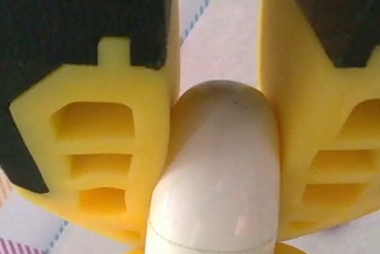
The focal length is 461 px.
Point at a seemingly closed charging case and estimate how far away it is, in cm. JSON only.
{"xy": [212, 246], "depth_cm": 6.3}
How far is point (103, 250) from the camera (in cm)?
52.0
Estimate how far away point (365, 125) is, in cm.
6.3
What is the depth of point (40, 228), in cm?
62.2
